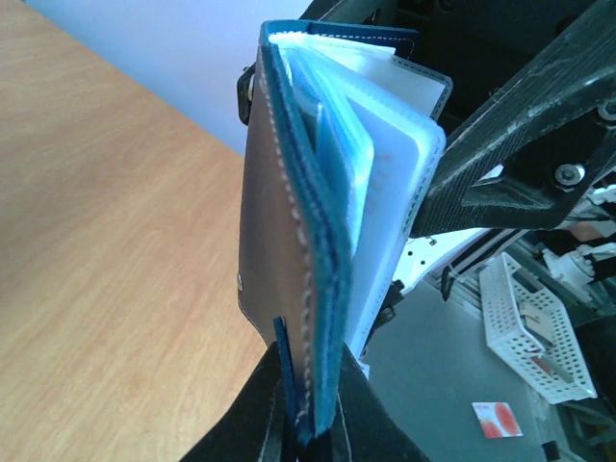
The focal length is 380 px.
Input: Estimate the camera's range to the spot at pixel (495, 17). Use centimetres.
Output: The distance between the lens and the spot at pixel (495, 17) is 11.9 centimetres.
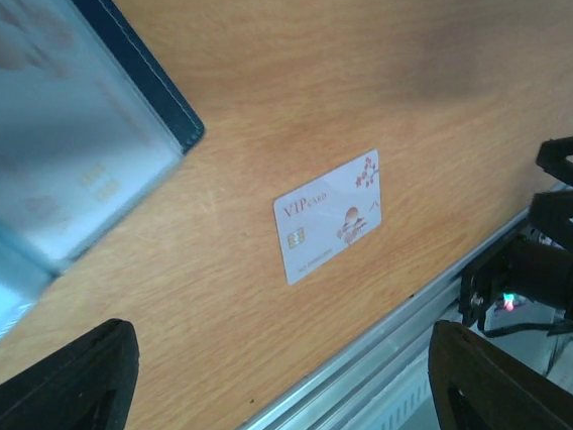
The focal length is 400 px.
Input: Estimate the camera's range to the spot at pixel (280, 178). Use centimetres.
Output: The distance between the lens and the spot at pixel (280, 178) is 19.8 centimetres.
